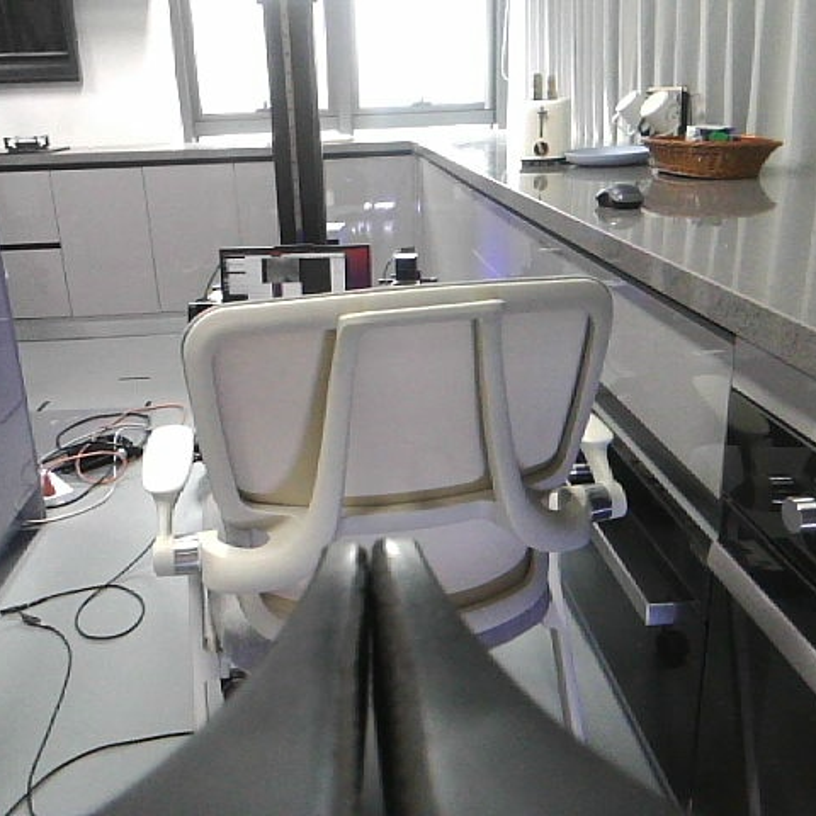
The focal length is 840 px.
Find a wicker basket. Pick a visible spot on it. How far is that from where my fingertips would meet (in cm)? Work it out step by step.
Where the fingertips would meet: at (369, 581), depth ≈ 12.0 cm
Wicker basket: at (699, 160), depth ≈ 172.9 cm
Ahead = object depth − fingertip depth = 172.9 − 12.0 = 160.9 cm
Right of the fingertips ≈ 68.0 cm
Down from the fingertips ≈ -46.2 cm
Total distance = √(ahead² + right² + down²) = √(160.9² + 68.0² + (-46.2)²) = 180.7 cm
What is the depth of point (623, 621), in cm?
130.7
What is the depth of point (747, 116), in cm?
207.0
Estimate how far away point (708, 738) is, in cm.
100.9
